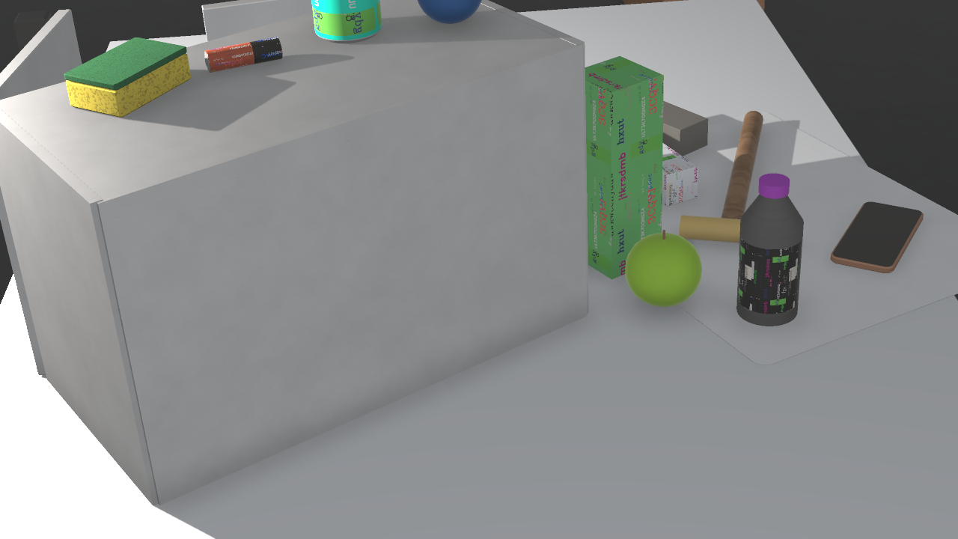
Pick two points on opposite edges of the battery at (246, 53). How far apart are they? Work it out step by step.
True size ≈ 7.2 cm
Endpoints: (205, 62), (281, 47)
Size in the image = √((281 − 205)² + (62 − 47)²) = 77 px
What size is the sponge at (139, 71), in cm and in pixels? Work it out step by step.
True size ≈ 11.5 cm
Endpoints: (72, 106), (186, 48)
Size in the image = √((186 − 72)² + (106 − 48)²) = 128 px
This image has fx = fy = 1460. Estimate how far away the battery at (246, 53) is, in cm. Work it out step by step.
Distance from the camera = focal length × true size / size in the image = 1460 × 7.2 / 77 = 136.5 cm
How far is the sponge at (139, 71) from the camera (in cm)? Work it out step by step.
Distance from the camera = focal length × true size / size in the image = 1460 × 11.5 / 128 = 131.2 cm
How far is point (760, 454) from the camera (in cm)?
132.0
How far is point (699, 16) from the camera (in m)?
2.269
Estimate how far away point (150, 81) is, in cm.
130.8
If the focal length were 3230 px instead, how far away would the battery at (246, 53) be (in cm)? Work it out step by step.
Distance from the camera = focal length × true size / size in the image = 3230 × 7.2 / 77 = 302.0 cm
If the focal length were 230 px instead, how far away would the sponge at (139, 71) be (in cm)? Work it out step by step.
Distance from the camera = focal length × true size / size in the image = 230 × 11.5 / 128 = 20.7 cm
